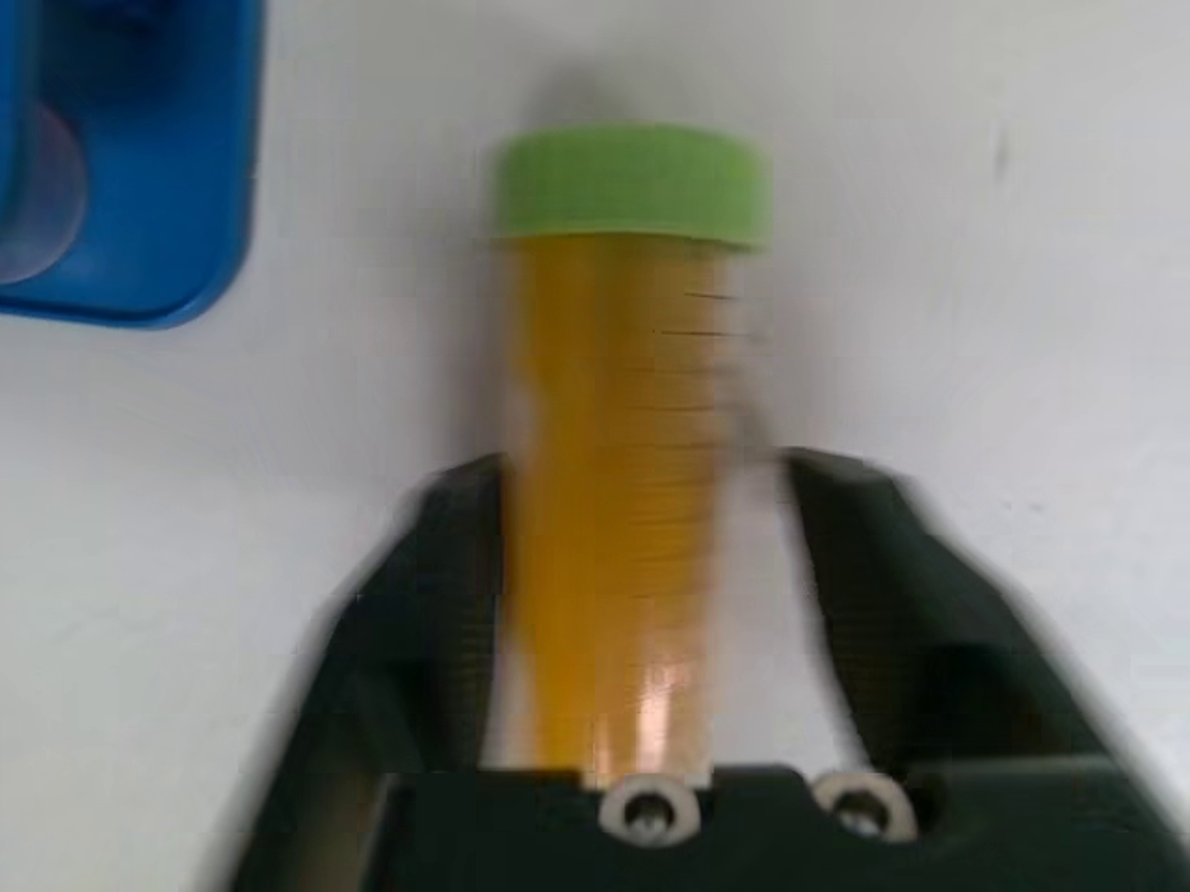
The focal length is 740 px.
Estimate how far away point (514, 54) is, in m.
0.107
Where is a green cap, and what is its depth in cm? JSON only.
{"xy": [629, 177], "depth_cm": 8.7}
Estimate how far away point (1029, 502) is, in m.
0.119
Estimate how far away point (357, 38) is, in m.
0.107
